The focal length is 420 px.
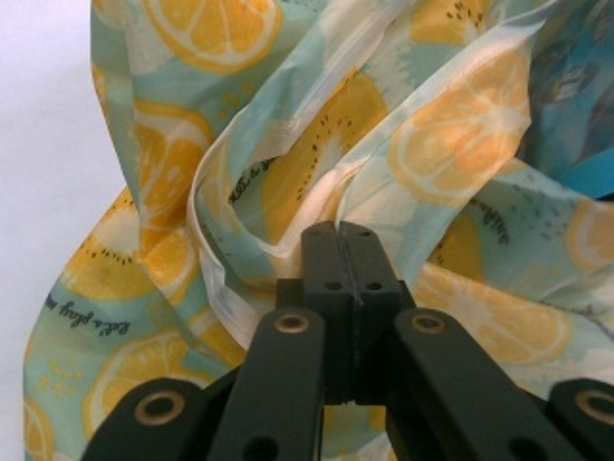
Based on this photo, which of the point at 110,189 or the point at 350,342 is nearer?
the point at 350,342

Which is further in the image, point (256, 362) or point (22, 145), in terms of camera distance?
point (22, 145)

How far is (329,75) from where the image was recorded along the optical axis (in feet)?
0.396

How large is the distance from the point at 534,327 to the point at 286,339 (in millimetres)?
95

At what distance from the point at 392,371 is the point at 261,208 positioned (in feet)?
0.220

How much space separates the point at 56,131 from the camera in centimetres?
18.6

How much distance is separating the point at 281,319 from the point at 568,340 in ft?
0.336

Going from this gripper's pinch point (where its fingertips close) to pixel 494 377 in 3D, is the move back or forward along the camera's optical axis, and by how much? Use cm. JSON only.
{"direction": "back", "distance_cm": 5.5}

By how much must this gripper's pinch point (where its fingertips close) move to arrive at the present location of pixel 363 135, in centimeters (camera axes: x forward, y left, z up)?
(2.1, -1.2, 3.8)

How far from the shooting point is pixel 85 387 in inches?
4.55

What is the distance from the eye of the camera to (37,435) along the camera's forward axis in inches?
4.29

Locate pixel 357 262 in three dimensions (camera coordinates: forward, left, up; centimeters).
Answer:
(9.1, -1.1, -0.7)

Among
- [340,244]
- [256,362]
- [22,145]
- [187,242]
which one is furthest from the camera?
[22,145]

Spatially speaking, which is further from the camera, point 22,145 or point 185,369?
point 22,145

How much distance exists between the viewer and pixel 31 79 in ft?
0.638

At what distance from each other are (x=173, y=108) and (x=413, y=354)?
0.265 feet

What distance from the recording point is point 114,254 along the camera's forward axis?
0.400 ft

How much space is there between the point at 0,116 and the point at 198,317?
0.145m

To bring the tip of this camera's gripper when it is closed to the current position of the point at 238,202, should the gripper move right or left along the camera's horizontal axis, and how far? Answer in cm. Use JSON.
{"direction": "left", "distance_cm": 2.7}

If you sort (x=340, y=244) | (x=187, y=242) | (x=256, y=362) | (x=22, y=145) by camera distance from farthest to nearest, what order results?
1. (x=22, y=145)
2. (x=187, y=242)
3. (x=340, y=244)
4. (x=256, y=362)

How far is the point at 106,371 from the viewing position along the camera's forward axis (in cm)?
11.9

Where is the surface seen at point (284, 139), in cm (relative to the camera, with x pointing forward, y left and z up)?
(12.1, 0.7, 2.6)

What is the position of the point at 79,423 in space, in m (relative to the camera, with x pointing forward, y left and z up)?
(0.110, 0.062, -0.052)

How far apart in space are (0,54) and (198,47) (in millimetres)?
160

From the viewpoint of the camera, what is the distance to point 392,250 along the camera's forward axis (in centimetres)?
11.9

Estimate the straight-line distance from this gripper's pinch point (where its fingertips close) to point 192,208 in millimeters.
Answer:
40

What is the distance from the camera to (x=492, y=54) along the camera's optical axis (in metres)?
0.123
